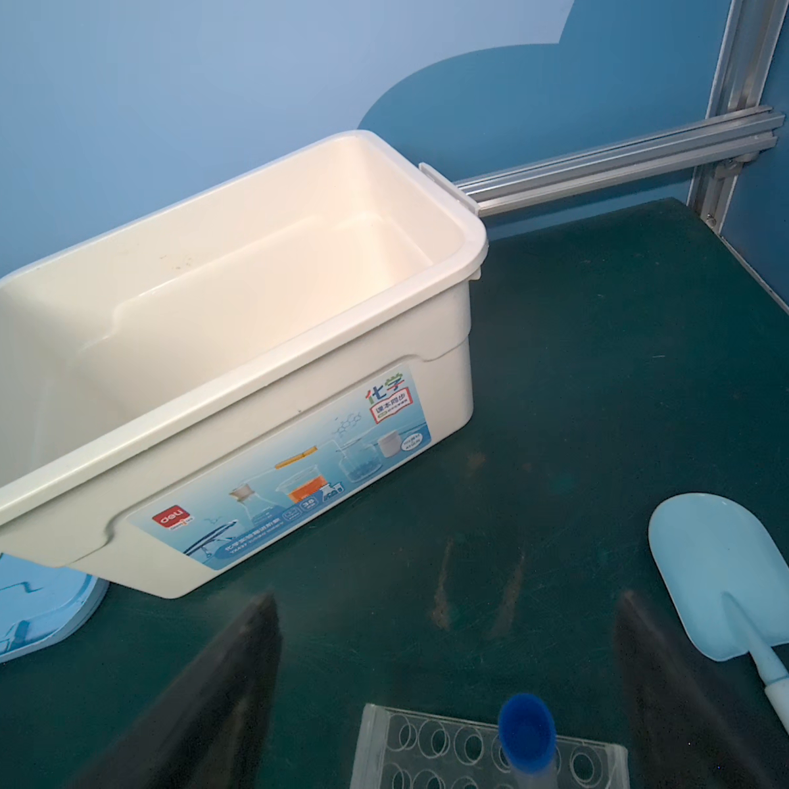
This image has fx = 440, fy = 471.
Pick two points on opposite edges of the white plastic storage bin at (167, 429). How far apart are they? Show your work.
Actual size ~ 26.2 cm
Edges: (114, 230), (252, 553)
Apparent size = sqrt((252 - 114)**2 + (553 - 230)**2) = 351 px
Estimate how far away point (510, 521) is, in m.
0.324
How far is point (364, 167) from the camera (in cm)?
38.9
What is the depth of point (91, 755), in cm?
27.9
